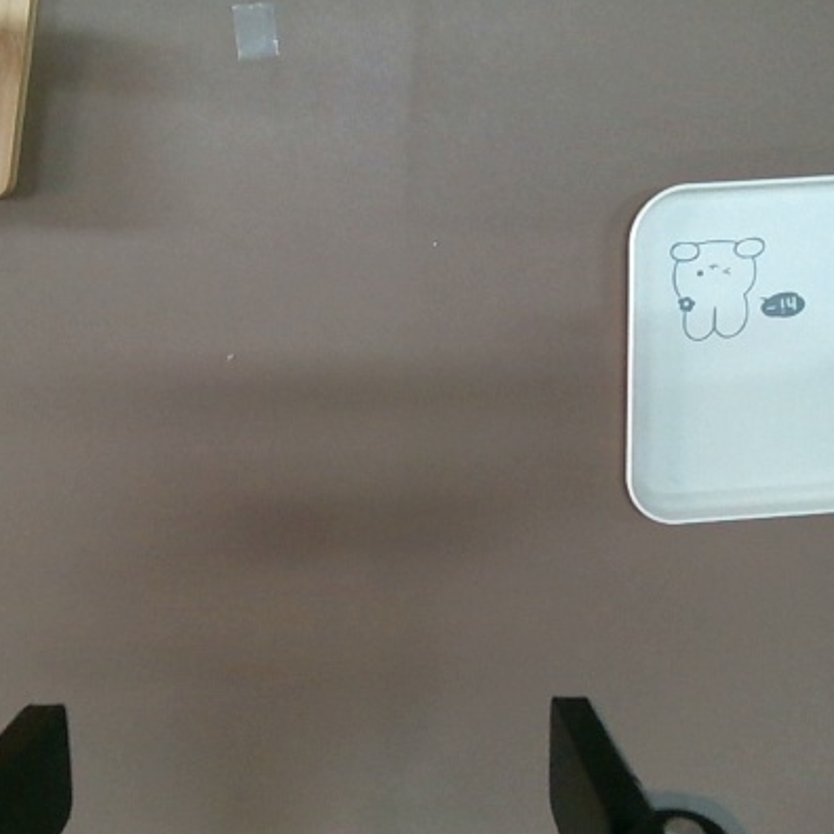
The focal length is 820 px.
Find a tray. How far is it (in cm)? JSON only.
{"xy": [803, 306], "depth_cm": 51.5}
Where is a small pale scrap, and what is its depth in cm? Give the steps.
Position in the image: (255, 22)
Edge pixels: (253, 5), (259, 59)
Size in pixels = sqrt((259 - 253)**2 + (59 - 5)**2) = 54 px
Actual size ~ 3.0 cm
Depth = focal length * actual size / size in pixels = 820 * 3.0 / 54 = 45.6 cm
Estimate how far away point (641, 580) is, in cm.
55.7
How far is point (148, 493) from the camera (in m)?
0.534
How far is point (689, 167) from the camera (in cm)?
49.5
